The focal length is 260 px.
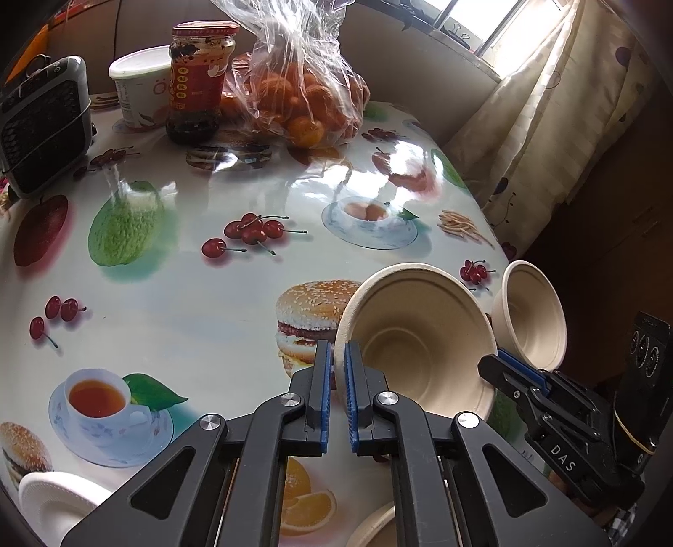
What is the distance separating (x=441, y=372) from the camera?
0.18 m

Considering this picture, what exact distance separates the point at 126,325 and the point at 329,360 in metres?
0.14

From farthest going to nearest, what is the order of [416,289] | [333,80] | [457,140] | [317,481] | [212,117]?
[457,140]
[333,80]
[212,117]
[416,289]
[317,481]

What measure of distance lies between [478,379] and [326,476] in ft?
0.41

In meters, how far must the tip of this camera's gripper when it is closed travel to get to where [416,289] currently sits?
0.08

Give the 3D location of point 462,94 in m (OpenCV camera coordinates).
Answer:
(0.310, -0.458, 0.449)

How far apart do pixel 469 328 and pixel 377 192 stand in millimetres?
181

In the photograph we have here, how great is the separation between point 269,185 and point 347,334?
0.17 metres

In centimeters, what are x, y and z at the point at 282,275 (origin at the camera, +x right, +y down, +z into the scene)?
(-3.9, -0.5, 19.1)

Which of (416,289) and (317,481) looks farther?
(416,289)

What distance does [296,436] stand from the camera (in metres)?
0.07

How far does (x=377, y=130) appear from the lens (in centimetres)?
36.1

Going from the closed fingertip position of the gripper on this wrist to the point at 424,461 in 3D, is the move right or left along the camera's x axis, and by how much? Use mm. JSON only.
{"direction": "right", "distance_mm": 22}

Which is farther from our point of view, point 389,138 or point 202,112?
point 389,138

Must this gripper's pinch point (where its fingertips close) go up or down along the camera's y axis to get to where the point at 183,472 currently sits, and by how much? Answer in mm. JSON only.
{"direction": "down", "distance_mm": 16}

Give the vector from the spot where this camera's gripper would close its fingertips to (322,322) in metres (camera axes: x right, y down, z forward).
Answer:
(-0.009, -0.006, 0.055)

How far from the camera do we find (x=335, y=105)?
0.24 metres

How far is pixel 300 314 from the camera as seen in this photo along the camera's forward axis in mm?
182

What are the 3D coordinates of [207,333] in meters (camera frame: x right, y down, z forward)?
(-0.083, 0.033, 0.152)

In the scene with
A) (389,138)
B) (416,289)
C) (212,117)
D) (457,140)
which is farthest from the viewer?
(457,140)

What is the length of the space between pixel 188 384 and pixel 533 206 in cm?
59.2

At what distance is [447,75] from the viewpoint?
0.41m

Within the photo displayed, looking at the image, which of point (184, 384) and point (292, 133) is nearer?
point (184, 384)

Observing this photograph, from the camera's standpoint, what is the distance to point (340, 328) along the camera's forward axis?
13.0cm

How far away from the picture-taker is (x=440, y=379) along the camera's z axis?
178 mm

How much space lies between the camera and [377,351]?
18.4 cm

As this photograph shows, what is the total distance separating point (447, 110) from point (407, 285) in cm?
58.4
